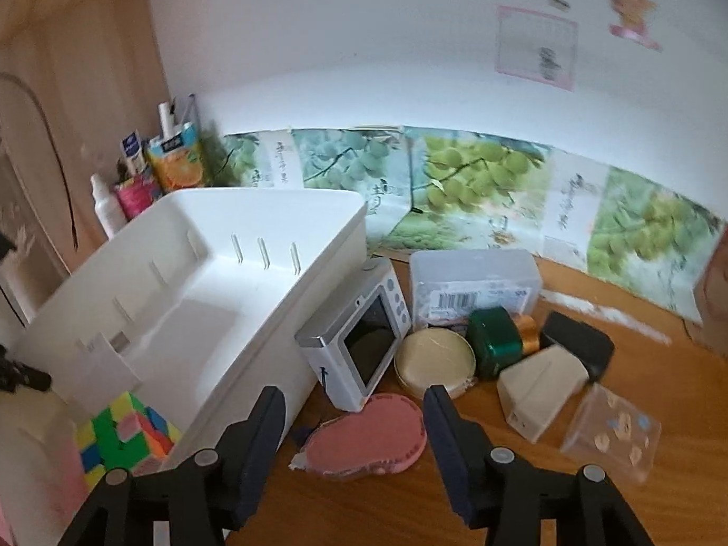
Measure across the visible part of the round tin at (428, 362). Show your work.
Actual span: about 5.3 cm
Opposite edges: (394, 364), (475, 361)
Apparent span = sqrt((475 - 394)^2 + (364 - 361)^2) = 81 px
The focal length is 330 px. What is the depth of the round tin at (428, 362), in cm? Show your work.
Depth = focal length * actual span / apparent span = 330 * 5.3 / 81 = 21.6 cm
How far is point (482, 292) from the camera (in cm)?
19.8
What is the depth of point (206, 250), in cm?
34.5
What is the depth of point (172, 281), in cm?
32.5
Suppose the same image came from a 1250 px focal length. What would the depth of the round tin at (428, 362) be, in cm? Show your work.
Depth = focal length * actual span / apparent span = 1250 * 5.3 / 81 = 81.8 cm
